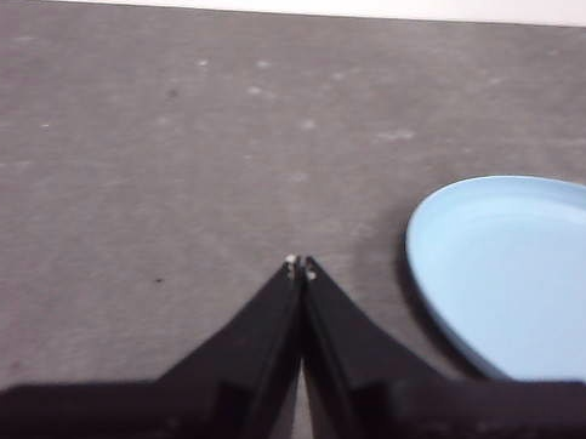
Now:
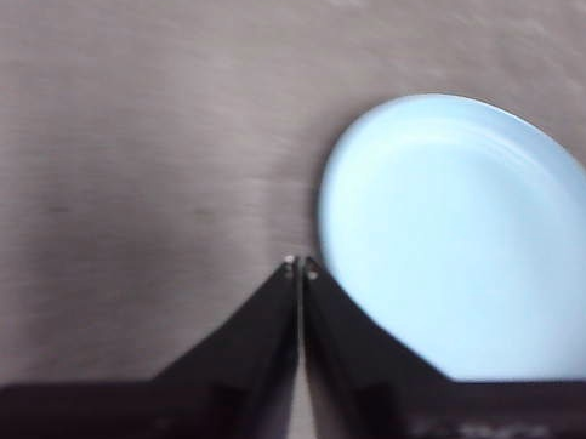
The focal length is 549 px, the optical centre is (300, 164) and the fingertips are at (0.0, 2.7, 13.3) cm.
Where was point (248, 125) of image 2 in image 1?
[326, 217]
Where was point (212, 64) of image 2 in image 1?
[287, 179]
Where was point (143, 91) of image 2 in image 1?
[230, 199]
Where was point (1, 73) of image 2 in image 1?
[112, 193]
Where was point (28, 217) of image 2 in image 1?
[132, 286]
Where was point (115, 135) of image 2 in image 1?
[209, 227]
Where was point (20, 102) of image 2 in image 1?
[128, 210]
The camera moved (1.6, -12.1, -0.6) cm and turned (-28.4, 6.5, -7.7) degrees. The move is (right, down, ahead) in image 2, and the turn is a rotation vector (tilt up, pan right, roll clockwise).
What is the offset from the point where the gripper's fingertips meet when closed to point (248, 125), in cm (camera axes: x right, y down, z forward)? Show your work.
Same point in image 1: (326, 217)
Lens distortion: small
Without the rotation = (326, 217) rotated by (28.4, -6.5, 7.7) degrees = (274, -68)
Shift in y = -68 - 125 = -193 px
Pixels from centre = -68 - 164 = -232 px
Depth = (focal length * move down - pixels from centre * move ahead) / shift = (549 * (-12.1) - (-232) * (-0.6)) / (-193) = (-6642.9 - 139.2) / (-193) = -6782.1 / (-193) = 35.1 cm
Right of the camera = (x - centre x) * depth / focal length = (248 - 300) * 35.1 / 549 = -3.3 cm
Down from the camera = (y - centre y) * depth / focal length = (125 - 164) * 35.1 / 549 = -2.5 cm
Offset = (right, down, depth) - fingertips = (-3.3, -2.5, 35.1) - (0.0, 2.7, 13.3) = (-3.3, -5.2, 21.8) cm
Is that point where the fingertips would close? no
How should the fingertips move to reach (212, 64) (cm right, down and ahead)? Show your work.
Same point in image 1: (287, 179)
Lens distortion: small
Without the rotation = (287, 179) rotated by (28.4, -6.5, 7.7) degrees = (236, -121)
Shift in y = -121 - 64 = -185 px
Pixels from centre = -121 - 164 = -285 px
Depth = (focal length * move down - pixels from centre * move ahead) / shift = (549 * (-12.1) - (-285) * (-0.6)) / (-185) = (-6642.9 - 171) / (-185) = -6813.9 / (-185) = 36.8 cm
Right of the camera = (x - centre x) * depth / focal length = (212 - 300) * 36.8 / 549 = -5.9 cm
Down from the camera = (y - centre y) * depth / focal length = (64 - 164) * 36.8 / 549 = -6.7 cm
Offset = (right, down, depth) - fingertips = (-5.9, -6.7, 36.8) - (0.0, 2.7, 13.3) = (-5.9, -9.4, 23.5) cm
Is that point where the fingertips would close? no
